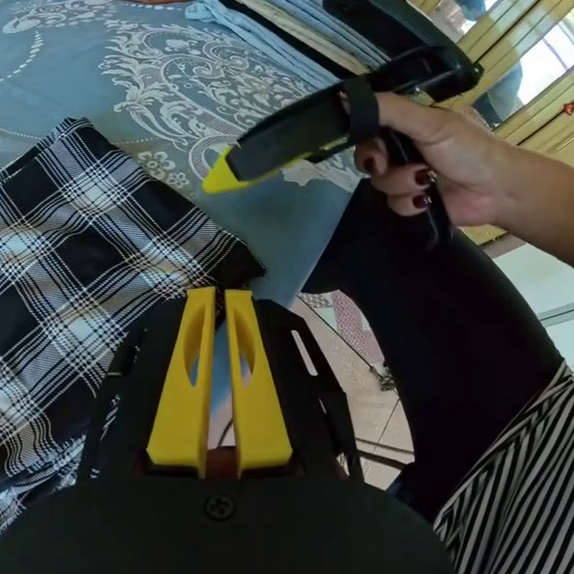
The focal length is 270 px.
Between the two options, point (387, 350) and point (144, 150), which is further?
point (387, 350)

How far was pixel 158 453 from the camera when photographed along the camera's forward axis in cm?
5.4

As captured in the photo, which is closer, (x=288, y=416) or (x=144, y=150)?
(x=288, y=416)

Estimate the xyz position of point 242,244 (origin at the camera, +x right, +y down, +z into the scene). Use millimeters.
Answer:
(-42, -41, 258)

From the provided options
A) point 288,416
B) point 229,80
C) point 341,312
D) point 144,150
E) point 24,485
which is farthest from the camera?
point 341,312

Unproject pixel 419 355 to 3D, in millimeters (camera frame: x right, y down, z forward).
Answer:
(182, 87, 342)

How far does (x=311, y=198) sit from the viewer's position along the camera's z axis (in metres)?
0.34

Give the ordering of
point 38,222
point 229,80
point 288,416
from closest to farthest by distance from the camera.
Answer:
1. point 288,416
2. point 38,222
3. point 229,80

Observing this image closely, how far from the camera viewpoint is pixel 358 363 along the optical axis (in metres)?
1.29

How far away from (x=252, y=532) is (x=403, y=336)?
36.7cm

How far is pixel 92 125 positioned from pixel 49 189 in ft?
0.32

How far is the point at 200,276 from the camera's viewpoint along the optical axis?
227 mm

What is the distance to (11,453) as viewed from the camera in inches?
4.11

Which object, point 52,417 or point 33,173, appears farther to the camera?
point 33,173

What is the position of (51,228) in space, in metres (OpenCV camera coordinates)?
(-0.206, -0.058, 0.177)

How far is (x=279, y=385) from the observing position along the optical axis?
0.08 meters

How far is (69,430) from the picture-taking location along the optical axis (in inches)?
5.40

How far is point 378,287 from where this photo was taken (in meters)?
0.39

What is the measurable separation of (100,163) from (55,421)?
0.814ft

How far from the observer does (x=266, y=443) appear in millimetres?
64

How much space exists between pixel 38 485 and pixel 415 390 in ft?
1.44

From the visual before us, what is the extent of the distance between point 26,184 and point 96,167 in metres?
0.08

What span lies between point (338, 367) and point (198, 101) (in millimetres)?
1161
